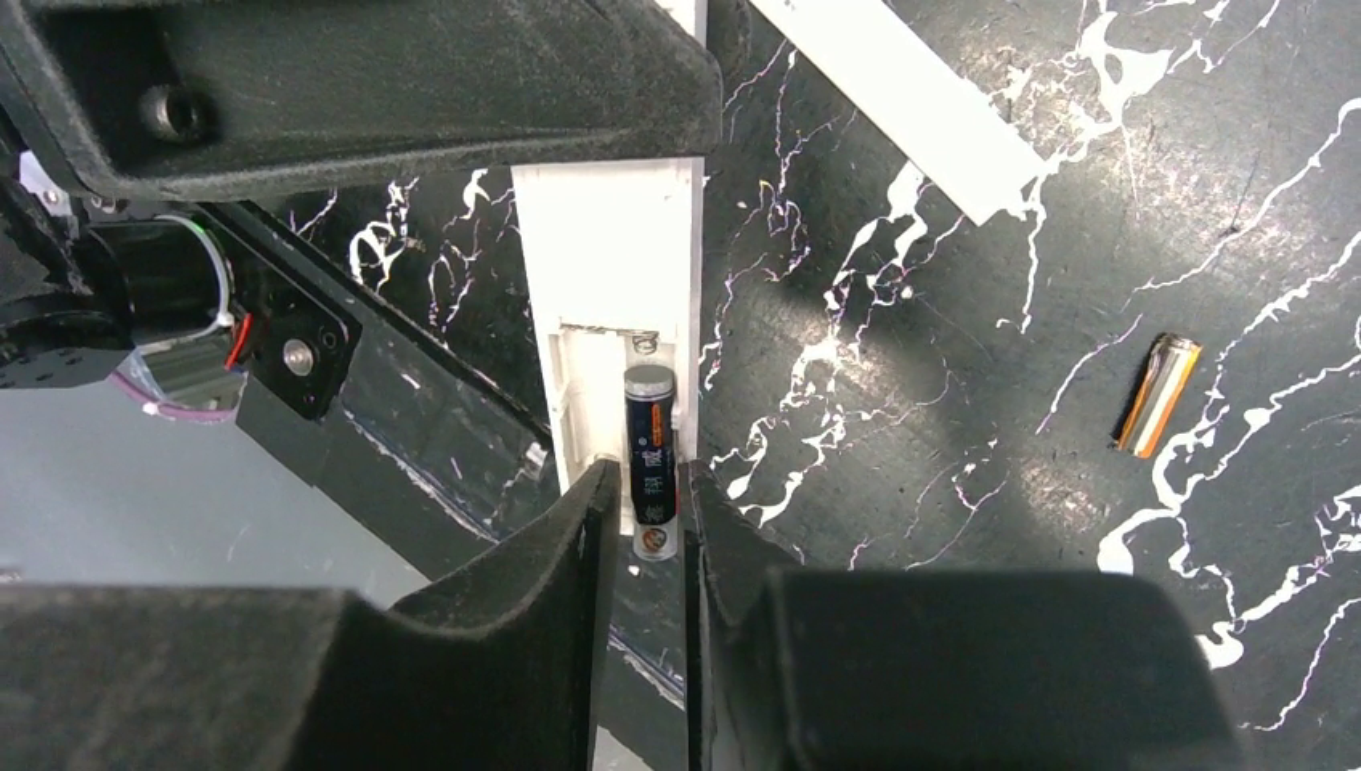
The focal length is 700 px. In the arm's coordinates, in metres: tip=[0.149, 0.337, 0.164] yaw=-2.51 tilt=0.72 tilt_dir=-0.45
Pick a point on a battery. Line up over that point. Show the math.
Battery: at (650, 458)
Spot straight below the gripper: (645, 475)
Offset right in the image ≈ 0.005 m
Offset up in the image ≈ 0.007 m
Image right, in the arm's axes = (cos(yaw), sin(yaw)) = (cos(-2.51), sin(-2.51)) = (-0.807, -0.590)
Image up, in the arm's axes = (-sin(yaw), cos(yaw)) = (0.590, -0.807)
Move = offset right × image right + offset up × image up = 0.005 × (-0.807, -0.590) + 0.007 × (0.590, -0.807) = (0.000, -0.009) m
Target = tip + move = (0.149, 0.337) + (0.000, -0.009) = (0.149, 0.328) m
Length of the move = √(0.000² + (-0.009)²) = 0.009 m
Lined up already (within 0.02 m)? 0.009 < 0.02, so yes
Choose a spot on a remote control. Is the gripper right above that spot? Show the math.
Remote control: at (618, 259)
Spot straight below the gripper: (645, 475)
Offset right in the image ≈ 0.006 m (measured in the arm's xy plane; from this camera angle, the point appears left of the landing spot)
Offset up in the image ≈ 0.047 m
Image right, in the arm's axes = (cos(yaw), sin(yaw)) = (cos(-2.51), sin(-2.51)) = (-0.807, -0.590)
Image up, in the arm's axes = (-sin(yaw), cos(yaw)) = (0.590, -0.807)
Move = offset right × image right + offset up × image up = 0.006 × (-0.807, -0.590) + 0.047 × (0.590, -0.807) = (0.023, -0.041) m
Target = tip + move = (0.149, 0.337) + (0.023, -0.041) = (0.172, 0.296) m
Length of the move = √(0.023² + (-0.041)²) = 0.047 m
Lined up (within 0.02 m)? 0.047 ≥ 0.02, so no
